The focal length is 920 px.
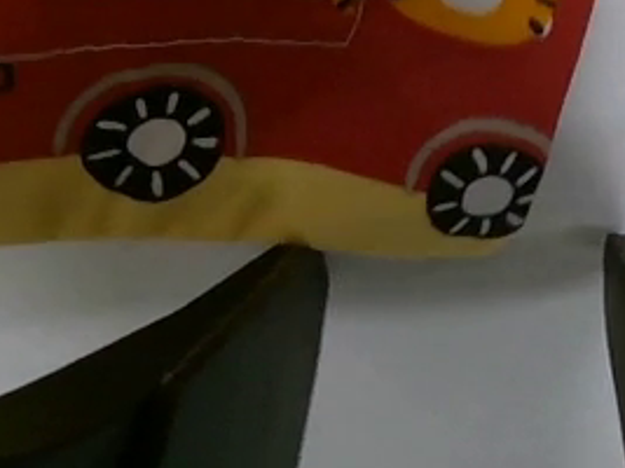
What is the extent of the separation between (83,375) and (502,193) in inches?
2.67

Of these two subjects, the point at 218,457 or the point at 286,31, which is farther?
the point at 286,31

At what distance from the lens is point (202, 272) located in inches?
6.08

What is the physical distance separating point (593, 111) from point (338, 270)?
0.161 feet

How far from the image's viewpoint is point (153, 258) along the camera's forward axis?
0.154m

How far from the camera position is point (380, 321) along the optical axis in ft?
0.513

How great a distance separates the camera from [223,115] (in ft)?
0.415

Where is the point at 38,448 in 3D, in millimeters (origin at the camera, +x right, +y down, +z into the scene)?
(-19, 15, 71)

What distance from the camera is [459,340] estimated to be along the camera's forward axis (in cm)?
15.7

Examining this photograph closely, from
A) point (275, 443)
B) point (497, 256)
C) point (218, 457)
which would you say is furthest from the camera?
point (497, 256)

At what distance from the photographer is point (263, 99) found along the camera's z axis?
126 mm

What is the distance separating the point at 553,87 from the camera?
12.8 centimetres

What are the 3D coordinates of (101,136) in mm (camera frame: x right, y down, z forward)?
(-26, -13, 124)

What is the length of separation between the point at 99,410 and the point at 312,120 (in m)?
0.058

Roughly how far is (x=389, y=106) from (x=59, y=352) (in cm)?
7.4

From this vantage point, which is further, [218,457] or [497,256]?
[497,256]

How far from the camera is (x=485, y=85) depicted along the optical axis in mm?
127

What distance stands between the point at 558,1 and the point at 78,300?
9.1 cm

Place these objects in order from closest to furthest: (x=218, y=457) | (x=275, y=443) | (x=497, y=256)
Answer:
(x=218, y=457), (x=275, y=443), (x=497, y=256)

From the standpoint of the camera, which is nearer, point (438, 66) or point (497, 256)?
point (438, 66)

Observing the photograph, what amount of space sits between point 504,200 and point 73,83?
0.062m

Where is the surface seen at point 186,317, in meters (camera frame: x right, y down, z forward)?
(-0.014, 0.009, 0.112)

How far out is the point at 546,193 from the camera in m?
0.140
